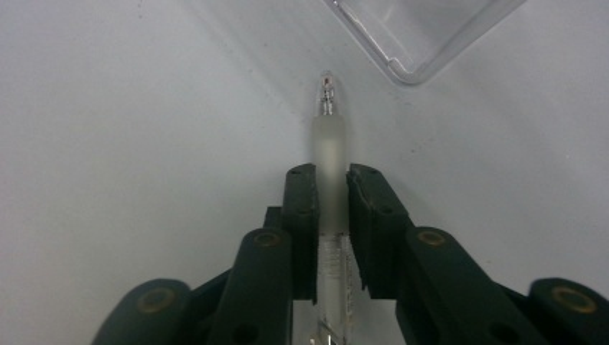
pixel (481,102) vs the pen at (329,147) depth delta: 2.0 cm
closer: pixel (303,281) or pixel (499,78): pixel (303,281)
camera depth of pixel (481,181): 11.0 cm
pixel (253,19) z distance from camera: 11.2 cm
